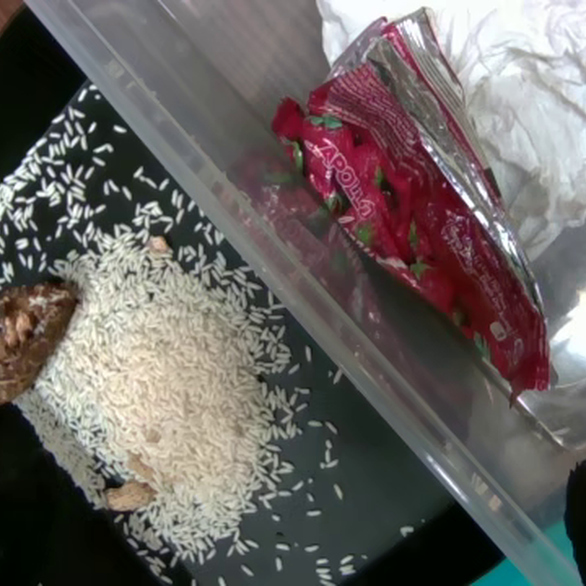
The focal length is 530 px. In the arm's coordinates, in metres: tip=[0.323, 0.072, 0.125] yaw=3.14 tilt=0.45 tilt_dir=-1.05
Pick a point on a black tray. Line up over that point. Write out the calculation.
Black tray: at (25, 83)
Where the gripper would land: (386, 354)
Gap right in the image ≈ -0.156 m
Gap up in the image ≈ 0.114 m
Image right, in the arm's axes = (cos(yaw), sin(yaw)) = (cos(3.14), sin(3.14)) = (-1.000, 0.002)
Image up, in the arm's axes = (-sin(yaw), cos(yaw)) = (-0.002, -1.000)
Move = gap right × image right + gap up × image up = -0.156 × (-1.000, 0.002) + 0.114 × (-0.002, -1.000) = (0.156, -0.114) m
New position = tip + move = (0.323, 0.072) + (0.156, -0.114) = (0.479, -0.042) m
Distance to move = √(0.156² + (-0.114)²) = 0.193 m
Lined up to begin with (within 0.02 m)? 0.193 ≥ 0.02, so no
